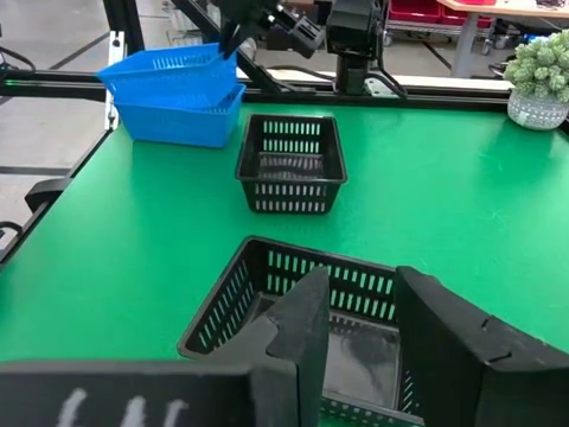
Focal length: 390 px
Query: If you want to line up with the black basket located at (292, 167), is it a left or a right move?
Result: left
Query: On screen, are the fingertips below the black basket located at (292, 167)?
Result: yes
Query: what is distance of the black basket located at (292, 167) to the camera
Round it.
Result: 19 inches
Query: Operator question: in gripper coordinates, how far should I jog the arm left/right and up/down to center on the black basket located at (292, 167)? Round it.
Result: 2 inches left and 2 inches down
